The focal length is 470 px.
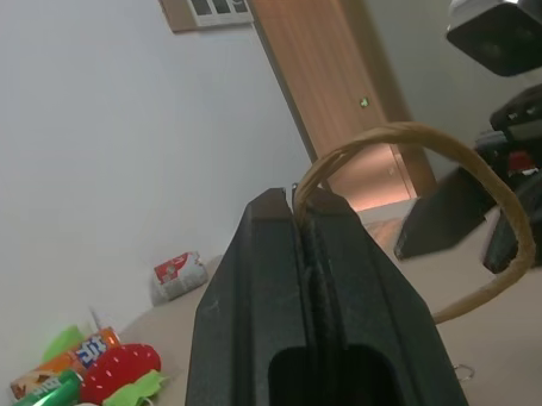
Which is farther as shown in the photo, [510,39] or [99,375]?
[99,375]

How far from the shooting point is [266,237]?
75 millimetres

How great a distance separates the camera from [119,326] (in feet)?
2.542

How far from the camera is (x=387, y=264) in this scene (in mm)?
72

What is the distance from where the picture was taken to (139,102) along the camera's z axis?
0.890 m

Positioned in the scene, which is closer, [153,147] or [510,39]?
[510,39]

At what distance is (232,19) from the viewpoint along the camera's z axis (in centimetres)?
115.6

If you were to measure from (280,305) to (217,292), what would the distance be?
0.036 ft

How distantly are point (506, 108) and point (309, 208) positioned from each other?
165 mm

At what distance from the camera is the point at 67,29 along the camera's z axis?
0.813 m

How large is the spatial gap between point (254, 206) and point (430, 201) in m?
0.135

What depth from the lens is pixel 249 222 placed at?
3.14 inches

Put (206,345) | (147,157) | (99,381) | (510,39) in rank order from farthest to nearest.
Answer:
(147,157) → (99,381) → (510,39) → (206,345)

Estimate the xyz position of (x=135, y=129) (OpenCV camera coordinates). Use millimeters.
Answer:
(-256, -140, 872)

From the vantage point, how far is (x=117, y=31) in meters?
0.882

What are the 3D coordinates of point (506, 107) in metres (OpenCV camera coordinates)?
(0.104, -0.042, 0.210)

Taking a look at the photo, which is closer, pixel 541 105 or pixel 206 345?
pixel 206 345

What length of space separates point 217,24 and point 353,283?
1141 mm

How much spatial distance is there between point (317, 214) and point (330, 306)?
0.019 meters

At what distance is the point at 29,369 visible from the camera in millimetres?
649

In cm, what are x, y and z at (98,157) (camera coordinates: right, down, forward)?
(-30.3, -8.0, 80.8)

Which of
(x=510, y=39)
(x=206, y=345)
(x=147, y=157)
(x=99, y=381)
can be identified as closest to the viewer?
(x=206, y=345)
